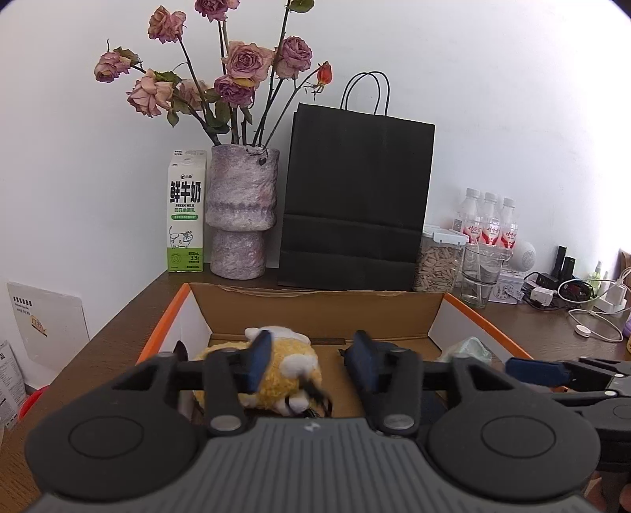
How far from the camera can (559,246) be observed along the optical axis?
0.668 metres

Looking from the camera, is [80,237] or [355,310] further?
[80,237]

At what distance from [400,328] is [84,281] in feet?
2.571

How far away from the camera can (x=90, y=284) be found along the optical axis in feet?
2.069

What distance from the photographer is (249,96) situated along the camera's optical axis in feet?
1.240

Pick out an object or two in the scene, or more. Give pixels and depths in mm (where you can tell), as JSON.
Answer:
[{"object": "yellow plush toy", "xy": [276, 371]}, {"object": "open cardboard box", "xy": [315, 312], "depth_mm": 343}]

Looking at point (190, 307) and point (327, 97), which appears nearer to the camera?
point (190, 307)

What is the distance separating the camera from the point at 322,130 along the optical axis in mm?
473

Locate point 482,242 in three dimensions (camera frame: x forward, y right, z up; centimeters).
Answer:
(59.5, 38.7, 4.9)

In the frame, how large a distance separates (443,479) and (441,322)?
35.8cm

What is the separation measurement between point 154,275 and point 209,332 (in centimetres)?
40.7

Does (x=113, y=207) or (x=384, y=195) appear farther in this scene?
(x=113, y=207)

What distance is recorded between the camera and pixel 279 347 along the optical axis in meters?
0.215

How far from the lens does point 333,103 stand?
54.2cm

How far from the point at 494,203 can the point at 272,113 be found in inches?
21.30

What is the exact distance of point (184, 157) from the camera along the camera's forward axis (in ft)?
1.607

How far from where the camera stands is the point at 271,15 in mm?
473

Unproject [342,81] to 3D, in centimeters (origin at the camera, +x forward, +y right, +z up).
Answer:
(53.0, 6.0, 38.1)
